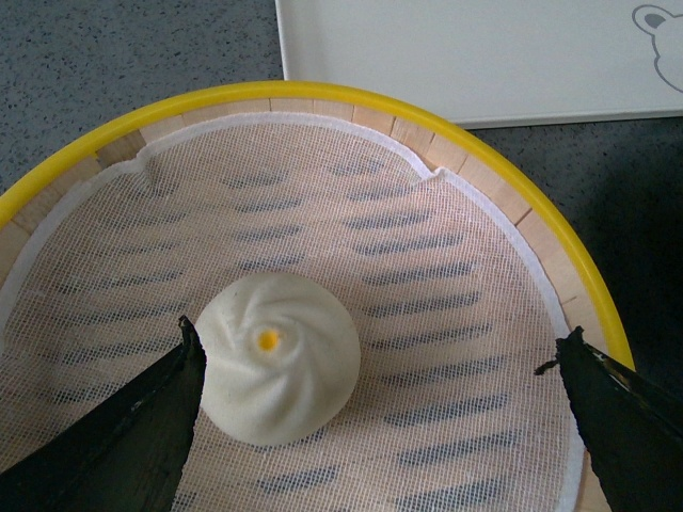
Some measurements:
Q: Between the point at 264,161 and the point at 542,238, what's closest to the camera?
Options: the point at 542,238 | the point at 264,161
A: the point at 542,238
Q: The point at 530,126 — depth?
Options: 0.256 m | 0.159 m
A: 0.256 m
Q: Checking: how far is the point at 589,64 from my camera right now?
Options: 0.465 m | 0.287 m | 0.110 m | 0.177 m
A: 0.287 m
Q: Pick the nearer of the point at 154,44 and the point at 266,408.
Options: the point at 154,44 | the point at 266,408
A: the point at 266,408
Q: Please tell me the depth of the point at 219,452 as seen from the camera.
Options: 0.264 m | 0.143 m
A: 0.143 m
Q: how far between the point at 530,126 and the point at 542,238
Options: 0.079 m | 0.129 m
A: 0.129 m
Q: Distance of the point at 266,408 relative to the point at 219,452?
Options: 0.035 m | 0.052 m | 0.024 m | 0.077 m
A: 0.035 m
